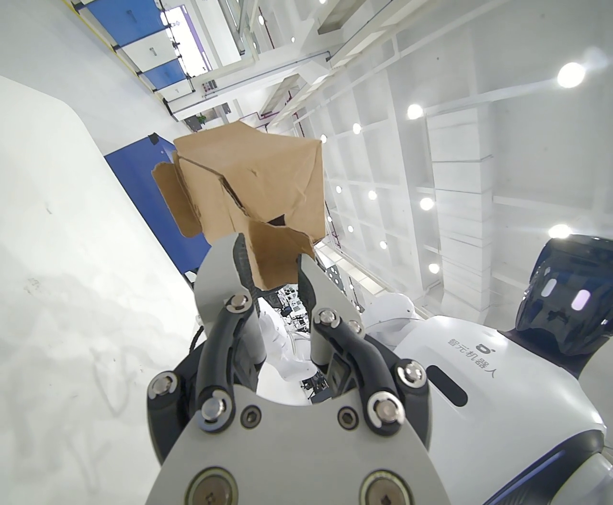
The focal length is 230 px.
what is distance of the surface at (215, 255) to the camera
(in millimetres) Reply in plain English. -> The surface at (215, 255) appears at a camera distance of 114 mm.
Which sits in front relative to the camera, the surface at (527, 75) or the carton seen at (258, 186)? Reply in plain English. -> Of the surface at (527, 75) and the carton seen at (258, 186), nearest the camera position is the carton seen at (258, 186).
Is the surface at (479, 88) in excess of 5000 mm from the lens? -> no
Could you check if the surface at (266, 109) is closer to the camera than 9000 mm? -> yes
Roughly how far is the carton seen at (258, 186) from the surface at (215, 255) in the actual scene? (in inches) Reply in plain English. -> The direct distance between the carton seen at (258, 186) and the surface at (215, 255) works out to 2.3 in.
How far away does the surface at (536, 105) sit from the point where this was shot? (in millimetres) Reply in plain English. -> In this image, the depth of the surface at (536, 105) is roughly 2298 mm.
